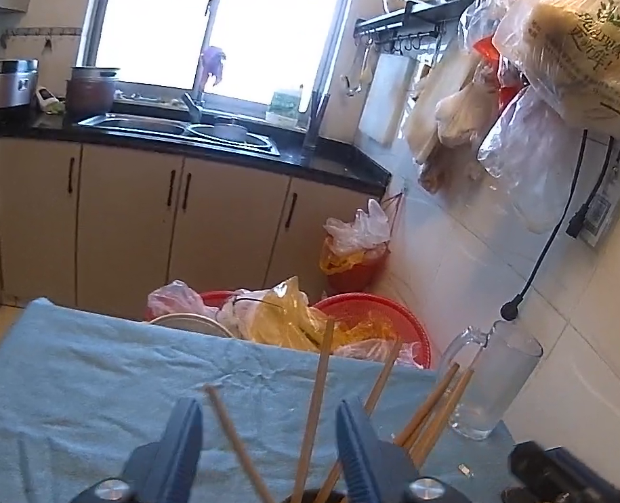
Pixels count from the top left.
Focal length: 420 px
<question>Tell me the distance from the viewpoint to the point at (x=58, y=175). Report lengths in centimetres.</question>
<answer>Around 124.9 cm</answer>
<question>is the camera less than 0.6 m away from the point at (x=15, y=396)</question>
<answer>Yes</answer>
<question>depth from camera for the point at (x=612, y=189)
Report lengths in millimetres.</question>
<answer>Around 538 mm</answer>
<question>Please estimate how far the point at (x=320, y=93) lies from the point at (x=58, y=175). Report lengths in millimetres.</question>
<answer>Around 1152 mm</answer>
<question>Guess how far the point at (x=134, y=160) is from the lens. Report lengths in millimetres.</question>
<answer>Around 1286 mm</answer>
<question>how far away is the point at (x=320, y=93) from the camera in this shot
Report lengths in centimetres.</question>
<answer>Around 179.6 cm</answer>
